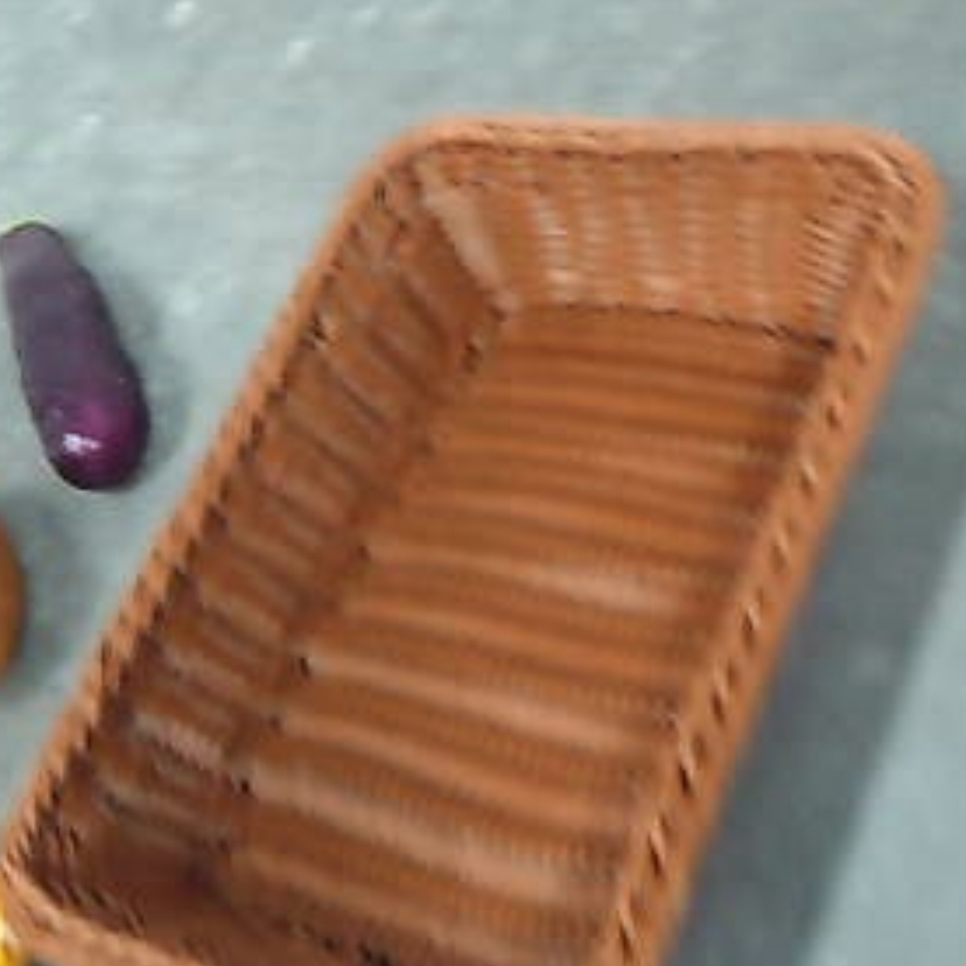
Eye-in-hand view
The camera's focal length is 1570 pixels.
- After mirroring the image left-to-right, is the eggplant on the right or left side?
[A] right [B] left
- A
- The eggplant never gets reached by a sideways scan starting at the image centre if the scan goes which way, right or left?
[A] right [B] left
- A
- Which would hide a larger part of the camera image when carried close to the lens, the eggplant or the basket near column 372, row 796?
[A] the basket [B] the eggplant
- A
